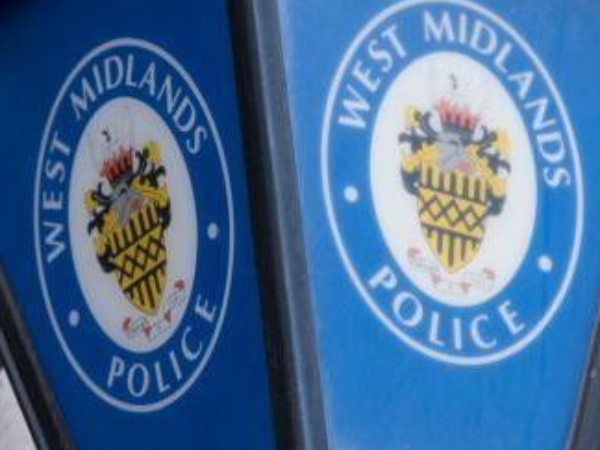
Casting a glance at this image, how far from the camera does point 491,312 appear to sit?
2919 millimetres

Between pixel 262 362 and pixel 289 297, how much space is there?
0.16 feet

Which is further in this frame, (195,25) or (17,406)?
(17,406)

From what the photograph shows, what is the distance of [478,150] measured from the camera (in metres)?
2.94

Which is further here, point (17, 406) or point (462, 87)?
point (17, 406)

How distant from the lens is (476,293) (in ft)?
9.56

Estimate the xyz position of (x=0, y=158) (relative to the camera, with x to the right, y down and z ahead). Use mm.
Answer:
(-225, -50, 3096)

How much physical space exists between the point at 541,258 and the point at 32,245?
383mm

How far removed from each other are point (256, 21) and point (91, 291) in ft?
0.86

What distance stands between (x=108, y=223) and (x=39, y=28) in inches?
7.2

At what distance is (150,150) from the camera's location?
9.62ft

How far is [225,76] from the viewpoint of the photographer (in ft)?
9.41

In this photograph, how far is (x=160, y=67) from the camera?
2936 mm

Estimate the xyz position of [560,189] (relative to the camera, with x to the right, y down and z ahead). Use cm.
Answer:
(19, -3, 299)

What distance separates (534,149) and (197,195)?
10.3 inches

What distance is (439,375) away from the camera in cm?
287

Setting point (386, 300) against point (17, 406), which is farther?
point (17, 406)

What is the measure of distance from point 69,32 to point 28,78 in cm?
6

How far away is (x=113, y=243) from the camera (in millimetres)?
2960

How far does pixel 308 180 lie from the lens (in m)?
2.84

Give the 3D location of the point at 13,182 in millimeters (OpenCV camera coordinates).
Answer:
(-214, -32, 3076)
